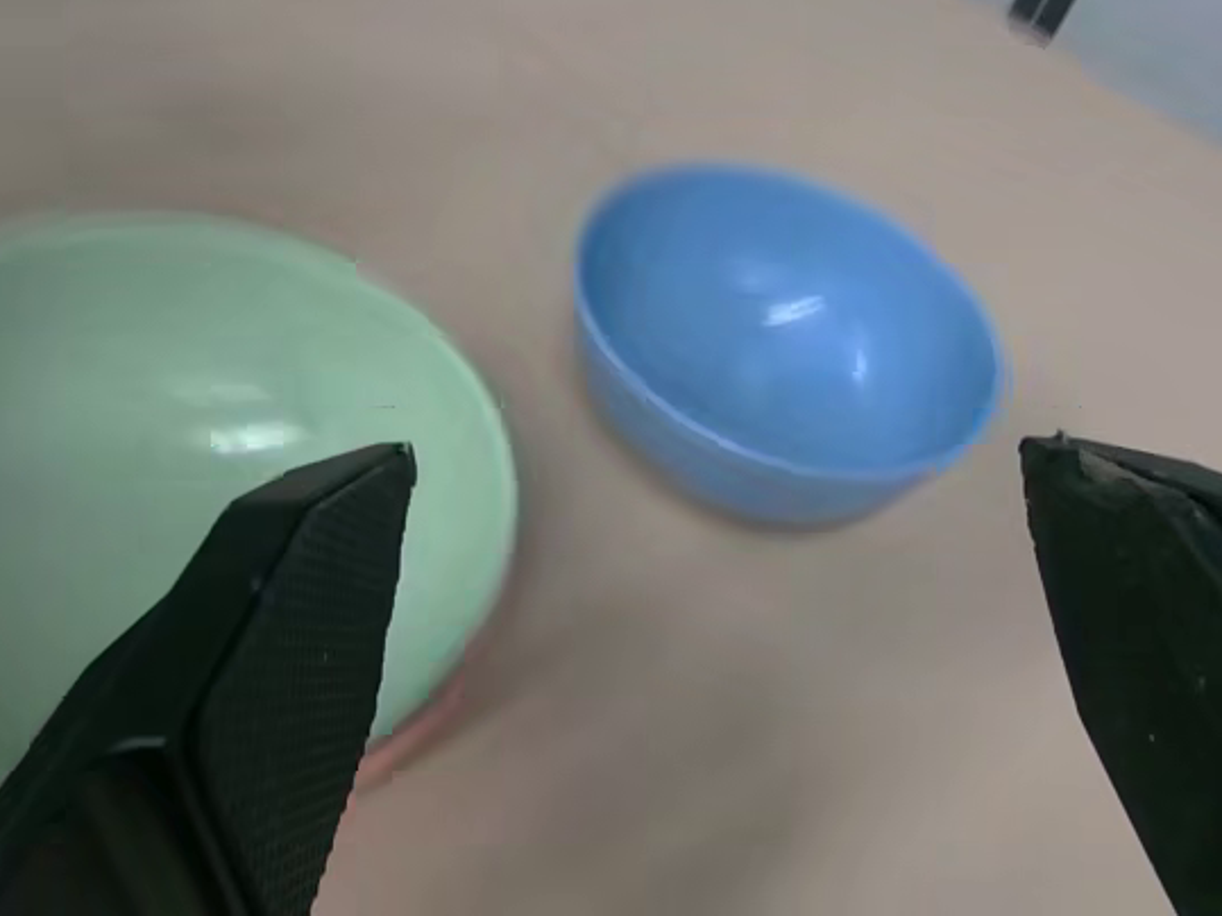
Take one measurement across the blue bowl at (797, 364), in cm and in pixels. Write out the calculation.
Actual span ≈ 12.3 cm
Opposite edges: (611, 195), (923, 478)
Span in pixels = √((923 − 611)² + (478 − 195)²) = 421 px
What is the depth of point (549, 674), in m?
0.217
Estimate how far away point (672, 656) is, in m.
0.231
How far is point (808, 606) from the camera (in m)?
0.251
